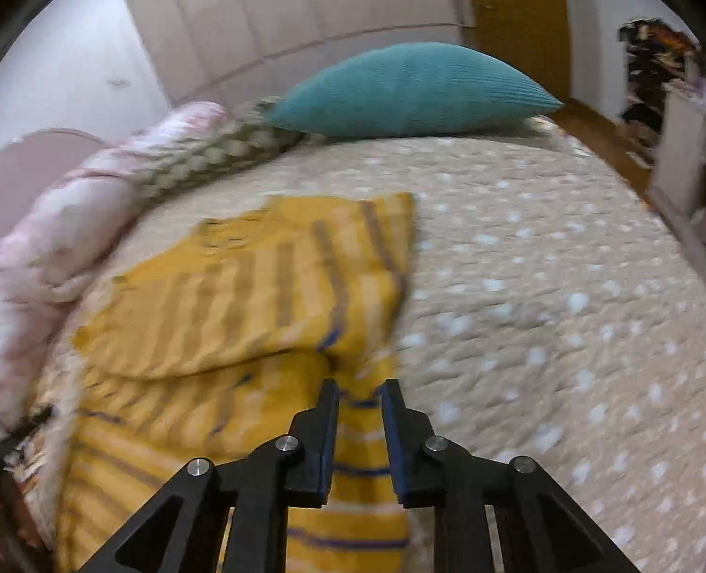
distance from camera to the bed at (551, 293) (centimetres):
17.5
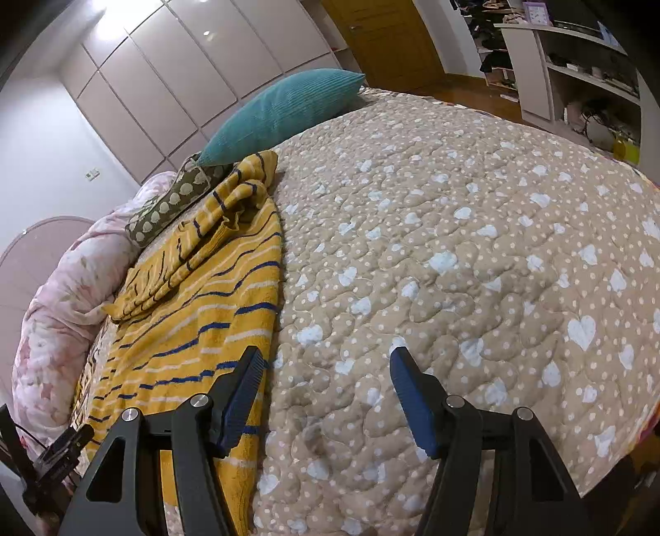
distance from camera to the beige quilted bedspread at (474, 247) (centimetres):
13.7
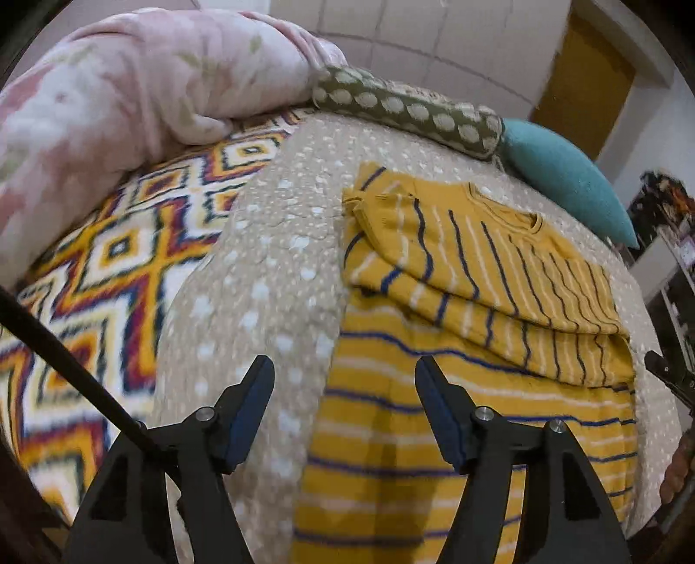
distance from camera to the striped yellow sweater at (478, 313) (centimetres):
19.7
